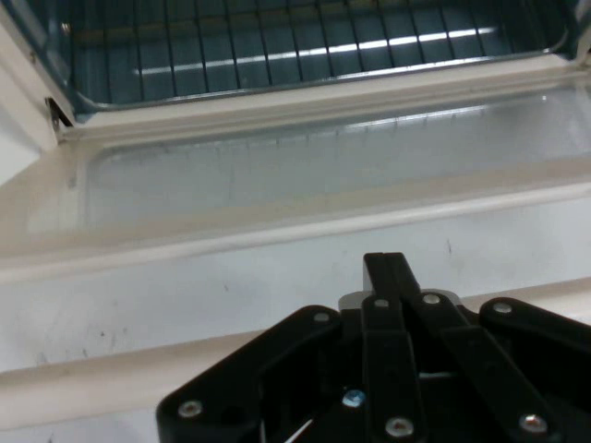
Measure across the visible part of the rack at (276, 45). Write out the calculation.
Actual size ≈ 35.1 cm
Edges: (72, 52), (534, 52)
Size in pixels = 534 − 72 = 462 px
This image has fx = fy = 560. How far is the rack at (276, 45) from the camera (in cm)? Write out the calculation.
Depth = focal length × actual size ÷ size in pixels = 560 × 35.1 ÷ 462 = 42.5 cm
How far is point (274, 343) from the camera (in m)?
0.131
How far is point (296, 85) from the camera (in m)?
0.420
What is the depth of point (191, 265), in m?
0.409
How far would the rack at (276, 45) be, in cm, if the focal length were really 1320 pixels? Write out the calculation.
Depth = focal length × actual size ÷ size in pixels = 1320 × 35.1 ÷ 462 = 100.3 cm
